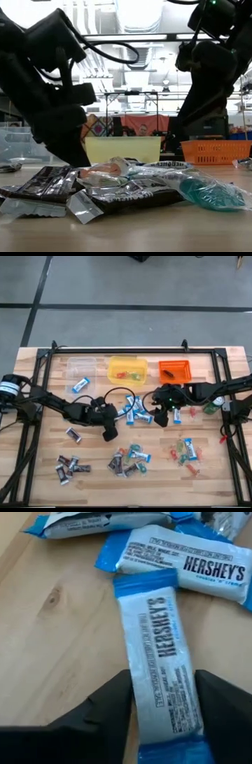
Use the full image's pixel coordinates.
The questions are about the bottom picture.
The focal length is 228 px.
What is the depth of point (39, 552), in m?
0.12
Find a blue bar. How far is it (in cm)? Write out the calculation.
Position in the image: (159, 663)
Opposite edges: (131, 674), (192, 666)
Size in pixels = sqrt((192 - 131)^2 + (674 - 666)^2) = 62 px
True size: about 2.5 cm
Depth = focal length * true size / size in pixels = 228 * 2.5 / 62 = 9.2 cm
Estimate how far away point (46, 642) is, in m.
0.10
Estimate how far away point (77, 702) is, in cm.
9.6
